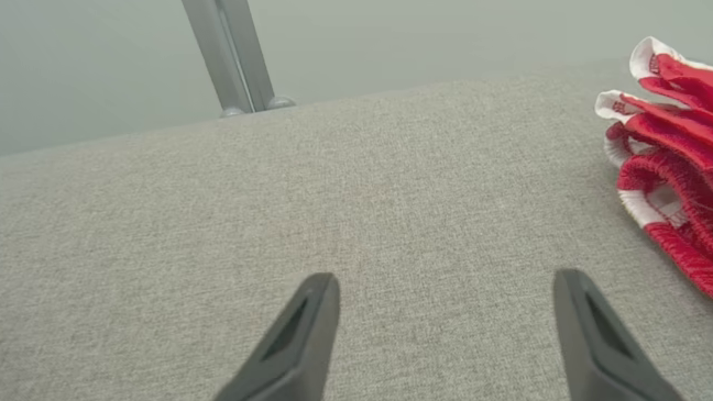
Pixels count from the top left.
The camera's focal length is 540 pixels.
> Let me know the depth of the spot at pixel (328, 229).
26.2cm
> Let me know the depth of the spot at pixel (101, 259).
27.0cm
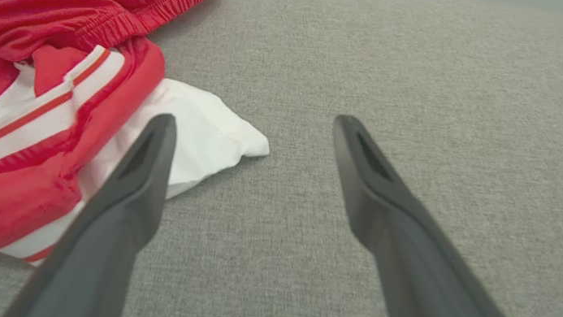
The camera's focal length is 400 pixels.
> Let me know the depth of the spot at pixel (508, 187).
21.0cm
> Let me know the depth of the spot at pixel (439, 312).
6.9cm
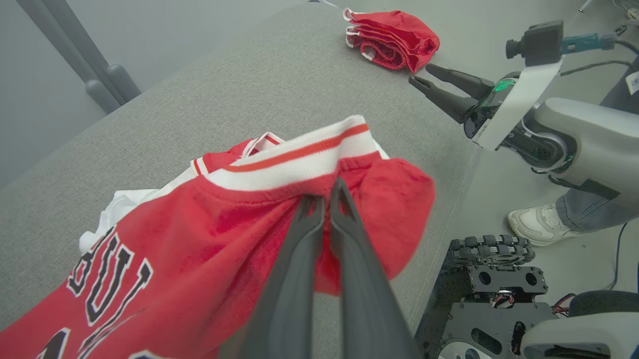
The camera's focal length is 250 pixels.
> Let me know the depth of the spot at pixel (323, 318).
22.7cm
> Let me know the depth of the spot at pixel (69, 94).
52.1cm
